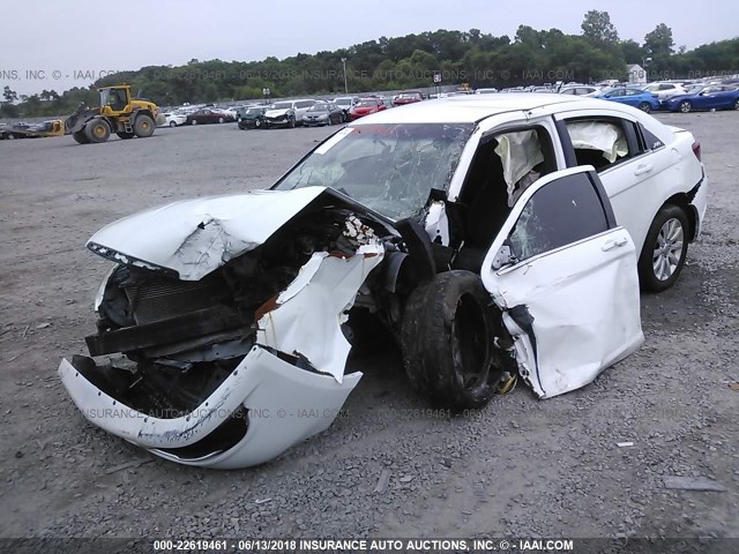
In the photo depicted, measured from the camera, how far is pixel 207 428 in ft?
9.04

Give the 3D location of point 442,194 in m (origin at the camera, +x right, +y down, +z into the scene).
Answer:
(0.43, -0.49, 3.79)

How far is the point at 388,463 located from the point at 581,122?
305cm

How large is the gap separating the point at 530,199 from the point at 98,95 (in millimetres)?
28149

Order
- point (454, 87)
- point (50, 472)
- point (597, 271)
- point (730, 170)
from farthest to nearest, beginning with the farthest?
1. point (454, 87)
2. point (730, 170)
3. point (597, 271)
4. point (50, 472)

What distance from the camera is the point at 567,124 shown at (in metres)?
4.63

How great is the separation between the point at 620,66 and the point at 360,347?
75168mm

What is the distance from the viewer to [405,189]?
407 cm

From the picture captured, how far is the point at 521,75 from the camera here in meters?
56.9

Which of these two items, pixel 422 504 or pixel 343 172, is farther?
pixel 343 172

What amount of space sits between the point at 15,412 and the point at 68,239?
4970mm

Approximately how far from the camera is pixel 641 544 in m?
2.51

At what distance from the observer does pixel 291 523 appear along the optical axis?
106 inches

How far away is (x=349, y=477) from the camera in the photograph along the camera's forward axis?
3.00 metres

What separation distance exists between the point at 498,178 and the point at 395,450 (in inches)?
86.3

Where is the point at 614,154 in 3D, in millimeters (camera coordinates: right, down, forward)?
(1891, -948, 4957)

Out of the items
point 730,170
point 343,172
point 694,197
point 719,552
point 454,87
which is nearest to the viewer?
point 719,552

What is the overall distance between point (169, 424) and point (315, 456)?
0.74m

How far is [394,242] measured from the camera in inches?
139

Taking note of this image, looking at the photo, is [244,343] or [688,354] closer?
[244,343]

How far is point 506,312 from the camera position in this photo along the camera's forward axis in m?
3.51

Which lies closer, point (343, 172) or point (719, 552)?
point (719, 552)

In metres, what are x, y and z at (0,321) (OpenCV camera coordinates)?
(-3.01, 0.36, 5.24)
